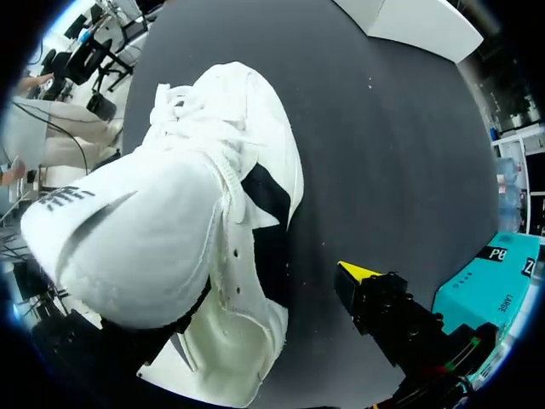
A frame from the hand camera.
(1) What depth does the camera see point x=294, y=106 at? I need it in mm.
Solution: ~172 millimetres.
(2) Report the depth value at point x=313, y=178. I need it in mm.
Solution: ~170 millimetres.
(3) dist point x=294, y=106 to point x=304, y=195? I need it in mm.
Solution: ~95 millimetres.
